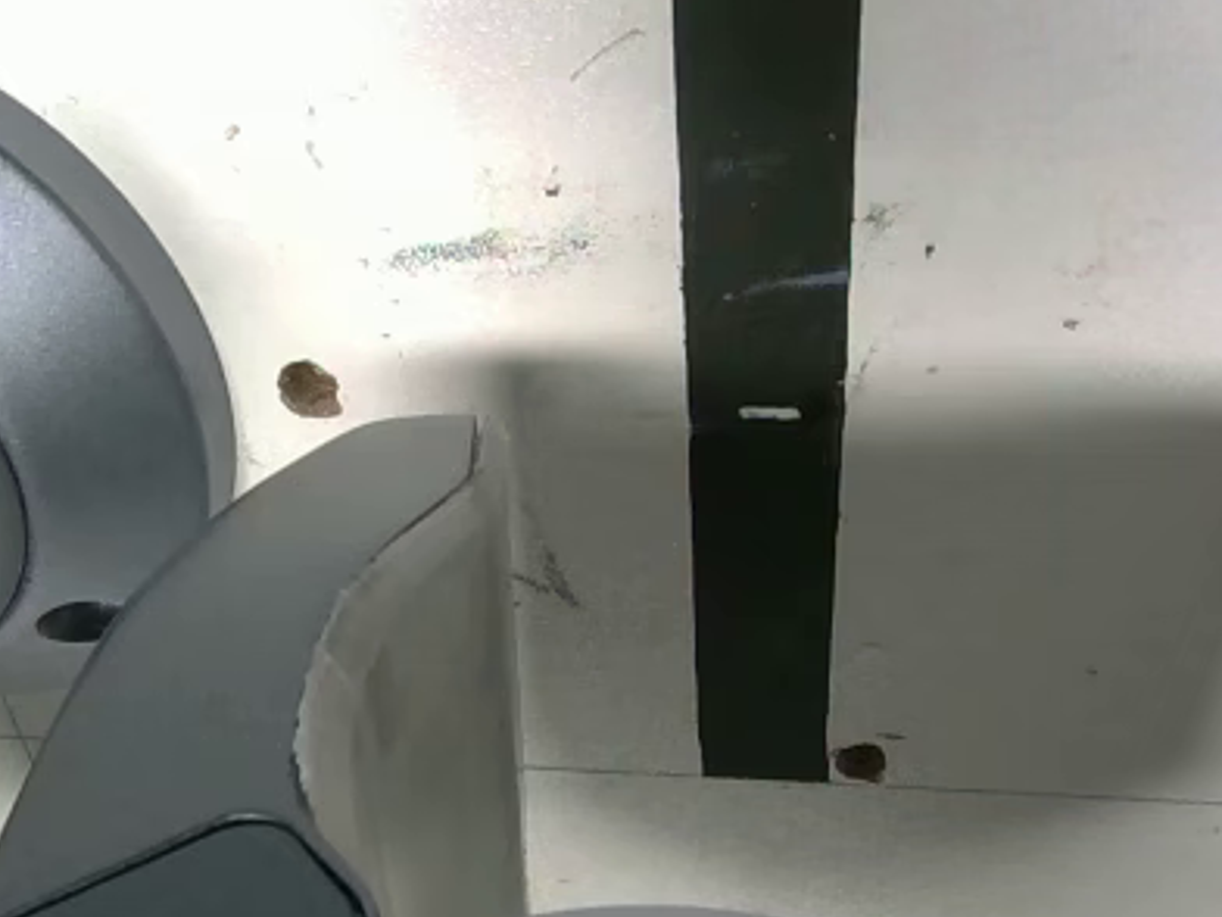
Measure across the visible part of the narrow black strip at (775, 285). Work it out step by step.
Real span ≈ 1.9 cm
Endpoints: (684, 285), (846, 285)
Span in pixels = 846 - 684 = 162 px
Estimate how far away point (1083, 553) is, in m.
0.164
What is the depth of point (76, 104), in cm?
15.1
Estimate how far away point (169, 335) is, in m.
0.159
